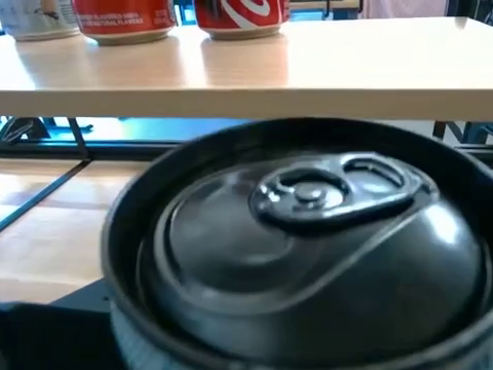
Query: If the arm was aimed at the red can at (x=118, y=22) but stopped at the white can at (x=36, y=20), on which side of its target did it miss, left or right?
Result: left
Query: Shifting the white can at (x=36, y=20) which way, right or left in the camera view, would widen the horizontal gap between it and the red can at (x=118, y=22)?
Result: left
